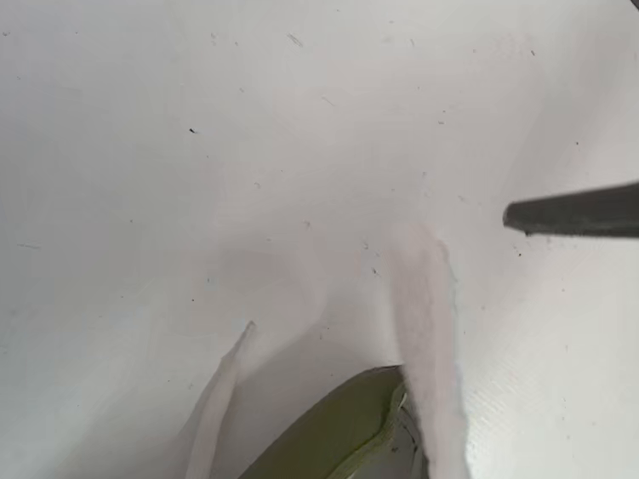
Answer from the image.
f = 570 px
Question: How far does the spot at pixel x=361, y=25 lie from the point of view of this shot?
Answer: 38.1 cm

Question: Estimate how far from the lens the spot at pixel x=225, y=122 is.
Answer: 32.6 cm

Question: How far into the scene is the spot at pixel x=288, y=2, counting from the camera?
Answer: 36.3 cm

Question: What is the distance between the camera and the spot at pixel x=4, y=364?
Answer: 26.0 cm

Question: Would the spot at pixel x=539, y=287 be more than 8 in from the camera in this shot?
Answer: Yes

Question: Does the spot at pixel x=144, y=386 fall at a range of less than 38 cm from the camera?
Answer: Yes

